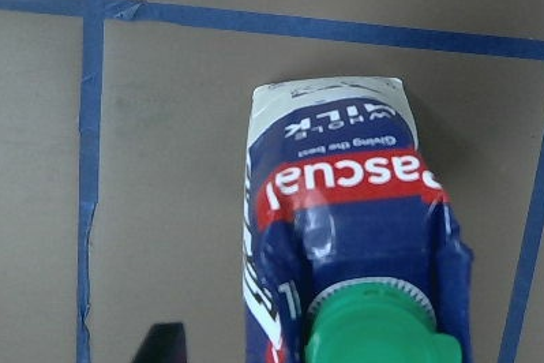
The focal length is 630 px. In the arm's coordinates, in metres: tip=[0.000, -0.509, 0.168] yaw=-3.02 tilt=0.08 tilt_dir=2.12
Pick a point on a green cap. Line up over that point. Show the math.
Green cap: pixel (379, 362)
Where the gripper would land: (372, 333)
Error right in the picture ≈ 0.000 m
Error up in the picture ≈ 0.005 m, ignoring height (the point only appears below the landing spot because of the viewpoint)
Picture right, in the arm's axes = (cos(yaw), sin(yaw)) = (cos(-3.02), sin(-3.02)) = (-0.993, -0.121)
Picture up, in the arm's axes = (-sin(yaw), cos(yaw)) = (0.121, -0.993)
Move = error right × picture right + error up × picture up = 0.000 × (-0.993, -0.121) + 0.005 × (0.121, -0.993) = (0.001, -0.005) m
Goal = tip + move = (0.000, -0.509) + (0.001, -0.005) = (0.001, -0.514) m
Distance to move = √(0.001² + (-0.005)²) = 0.005 m
Already lined up (within 0.02 m)? 0.005 < 0.02, so yes
